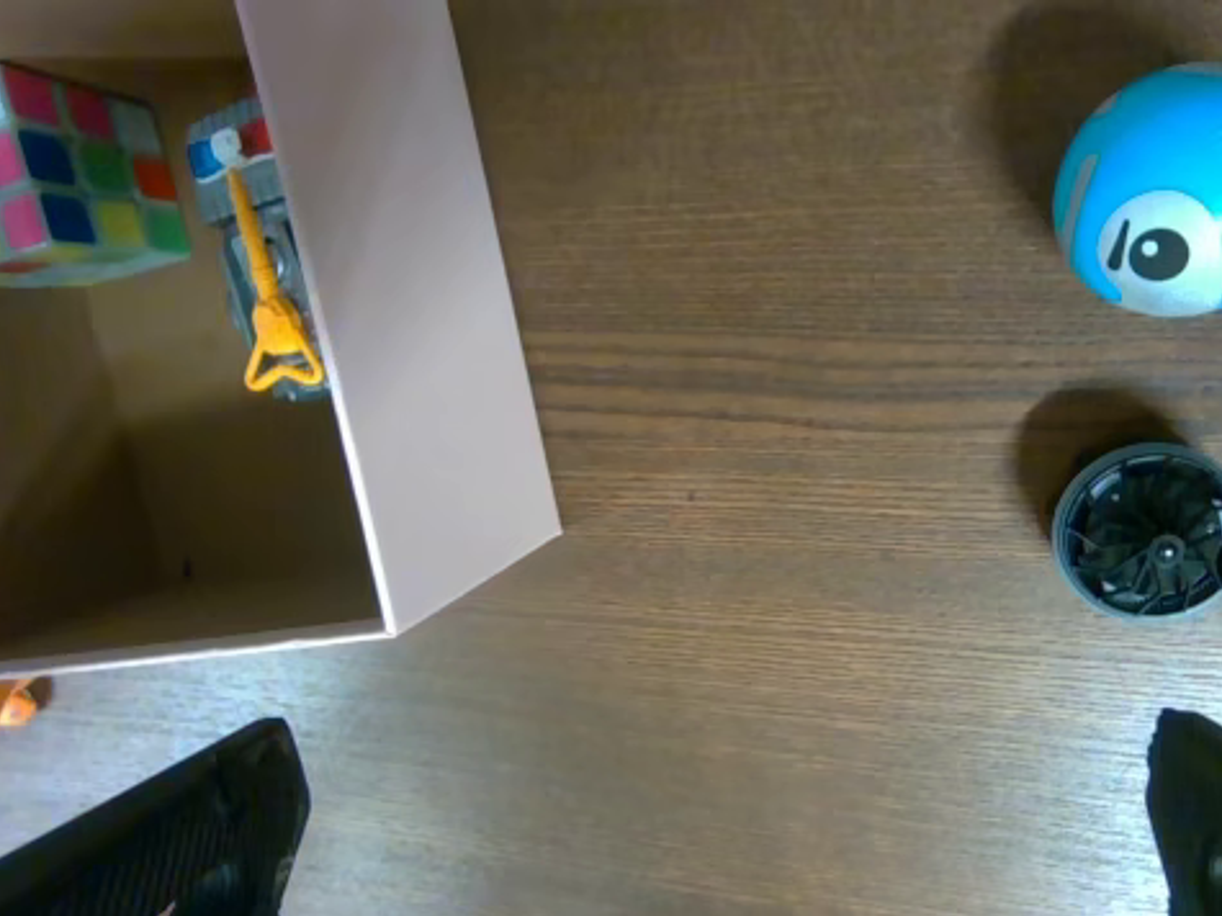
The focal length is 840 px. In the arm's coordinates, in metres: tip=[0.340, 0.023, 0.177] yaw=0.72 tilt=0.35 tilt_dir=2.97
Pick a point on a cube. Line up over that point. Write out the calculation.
Cube: at (27, 155)
Where the gripper would land: (832, 478)
Error right in the image ≈ -0.249 m
Error up in the image ≈ 0.101 m
Image right, in the arm's axes = (cos(yaw), sin(yaw)) = (cos(0.72), sin(0.72)) = (0.752, 0.659)
Image up, in the arm's axes = (-sin(yaw), cos(yaw)) = (-0.659, 0.752)
Move = error right × image right + error up × image up = -0.249 × (0.752, 0.659) + 0.101 × (-0.659, 0.752) = (-0.254, -0.088) m
New position = tip + move = (0.340, 0.023) + (-0.254, -0.088) = (0.086, -0.065) m
Distance to move = √((-0.254)² + (-0.088)²) = 0.269 m
Lined up before the move (within 0.02 m)? 0.269 ≥ 0.02, so no
